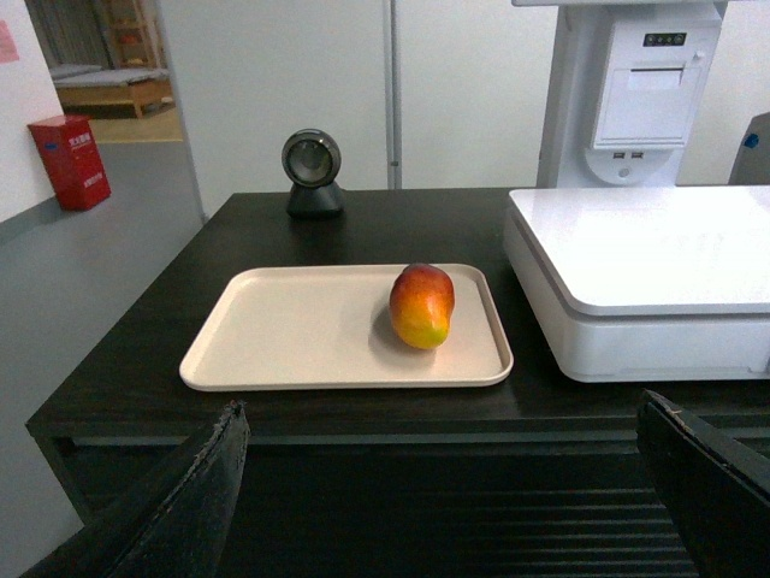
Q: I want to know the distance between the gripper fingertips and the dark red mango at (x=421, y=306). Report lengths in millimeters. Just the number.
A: 341
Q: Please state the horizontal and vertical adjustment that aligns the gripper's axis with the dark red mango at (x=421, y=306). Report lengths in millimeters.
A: 17 right and 160 down
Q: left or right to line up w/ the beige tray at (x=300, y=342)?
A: left
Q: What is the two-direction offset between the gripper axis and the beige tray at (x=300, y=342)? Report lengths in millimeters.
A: 102 left and 212 down
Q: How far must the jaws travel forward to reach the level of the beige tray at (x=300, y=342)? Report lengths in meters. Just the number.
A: 0.318
